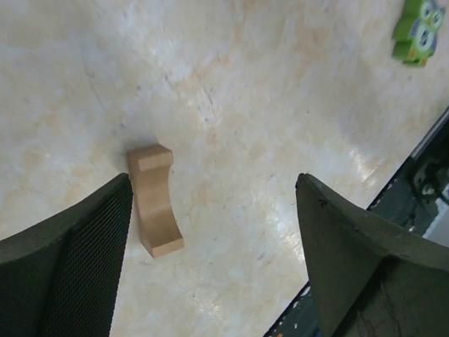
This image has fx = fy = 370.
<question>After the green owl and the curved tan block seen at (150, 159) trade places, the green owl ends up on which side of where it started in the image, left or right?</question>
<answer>Left</answer>
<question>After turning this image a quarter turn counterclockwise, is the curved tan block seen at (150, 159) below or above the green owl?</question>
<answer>Below</answer>
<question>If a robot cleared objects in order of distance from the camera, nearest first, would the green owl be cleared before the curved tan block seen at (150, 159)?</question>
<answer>No</answer>
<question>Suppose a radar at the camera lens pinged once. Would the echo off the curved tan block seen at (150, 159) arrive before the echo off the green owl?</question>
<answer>Yes</answer>
